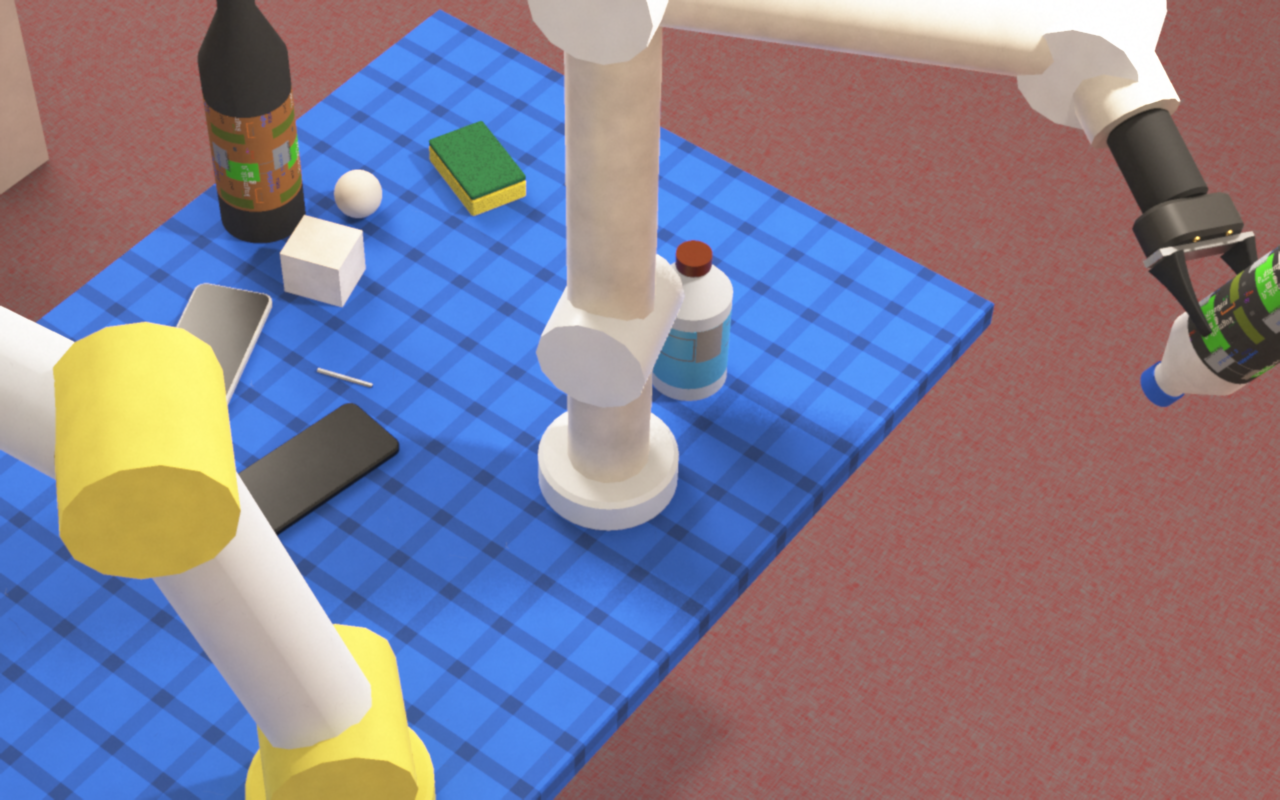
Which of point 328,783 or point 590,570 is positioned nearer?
point 328,783

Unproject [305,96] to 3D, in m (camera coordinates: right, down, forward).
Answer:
(-0.473, -0.429, 3.416)

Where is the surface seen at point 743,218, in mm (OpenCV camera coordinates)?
(94, -164, 2188)

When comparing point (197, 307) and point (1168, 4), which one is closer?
point (197, 307)

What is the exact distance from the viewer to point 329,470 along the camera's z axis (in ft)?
6.47

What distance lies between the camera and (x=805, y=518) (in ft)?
6.51

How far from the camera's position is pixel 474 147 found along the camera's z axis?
7.228 ft

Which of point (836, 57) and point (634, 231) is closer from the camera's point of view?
point (634, 231)

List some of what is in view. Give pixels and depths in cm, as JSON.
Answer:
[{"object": "block", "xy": [323, 261], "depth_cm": 207.5}, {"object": "bottle", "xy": [1229, 342], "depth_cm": 160.2}]

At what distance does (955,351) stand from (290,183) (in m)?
0.60

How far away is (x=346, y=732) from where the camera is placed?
1641mm

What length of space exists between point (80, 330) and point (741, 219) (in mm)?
593

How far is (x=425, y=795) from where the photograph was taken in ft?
5.71

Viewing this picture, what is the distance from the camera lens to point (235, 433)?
79.02 inches

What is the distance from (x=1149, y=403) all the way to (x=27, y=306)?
145.0cm

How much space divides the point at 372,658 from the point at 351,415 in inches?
14.25

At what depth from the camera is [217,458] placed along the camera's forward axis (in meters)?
1.40

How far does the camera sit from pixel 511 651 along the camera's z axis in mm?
1869
